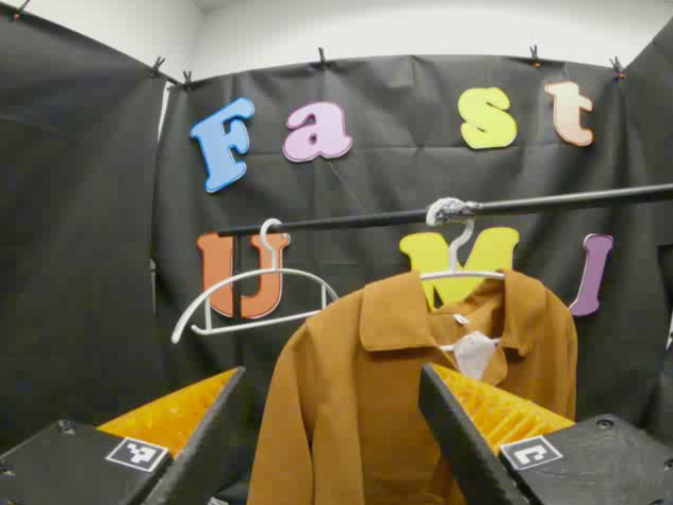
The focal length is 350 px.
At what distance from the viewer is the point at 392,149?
0.87 meters

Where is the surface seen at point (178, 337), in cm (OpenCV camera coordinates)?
(-18.8, 11.9, 36.2)

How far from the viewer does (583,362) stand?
69.4 cm

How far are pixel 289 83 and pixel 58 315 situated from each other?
3.564 ft

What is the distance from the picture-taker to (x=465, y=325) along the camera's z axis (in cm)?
33.5

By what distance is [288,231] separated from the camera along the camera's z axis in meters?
0.49

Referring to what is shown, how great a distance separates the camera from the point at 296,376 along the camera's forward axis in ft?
1.02

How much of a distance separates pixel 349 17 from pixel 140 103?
1280mm

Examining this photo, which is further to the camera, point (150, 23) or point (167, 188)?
point (150, 23)

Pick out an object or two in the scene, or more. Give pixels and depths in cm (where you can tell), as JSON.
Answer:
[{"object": "brown jacket", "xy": [362, 408], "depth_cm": 29.3}, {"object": "black rail", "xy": [617, 197], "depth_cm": 21.2}, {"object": "empty white hanger", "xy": [249, 303]}]

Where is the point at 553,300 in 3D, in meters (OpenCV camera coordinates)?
(0.231, 0.065, 0.306)

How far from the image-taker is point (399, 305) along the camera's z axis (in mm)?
305

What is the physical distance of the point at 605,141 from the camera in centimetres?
66.3

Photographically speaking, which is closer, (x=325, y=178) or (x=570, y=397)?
(x=570, y=397)

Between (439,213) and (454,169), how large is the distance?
575 mm

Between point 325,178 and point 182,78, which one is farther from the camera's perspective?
point 182,78

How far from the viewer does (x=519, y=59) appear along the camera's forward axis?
0.75 m

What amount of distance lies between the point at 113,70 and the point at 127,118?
0.24 m
